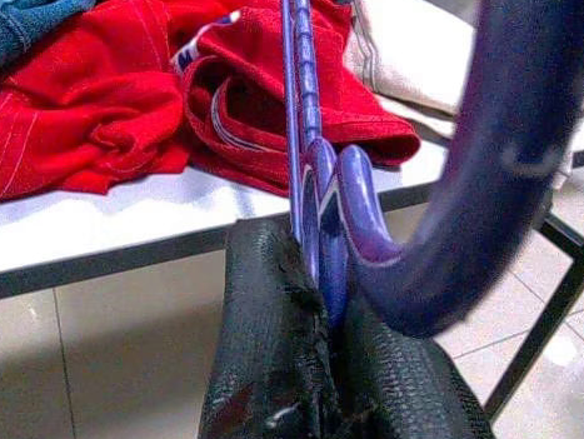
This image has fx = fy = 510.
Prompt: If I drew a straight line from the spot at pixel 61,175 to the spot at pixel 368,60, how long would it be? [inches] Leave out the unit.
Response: 8.4

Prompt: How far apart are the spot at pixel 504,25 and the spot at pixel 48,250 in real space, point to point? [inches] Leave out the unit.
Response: 8.2

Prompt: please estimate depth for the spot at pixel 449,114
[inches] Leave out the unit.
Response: 13.5

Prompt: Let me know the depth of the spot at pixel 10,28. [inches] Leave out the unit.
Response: 8.3

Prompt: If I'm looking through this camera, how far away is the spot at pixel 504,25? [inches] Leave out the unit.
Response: 1.9

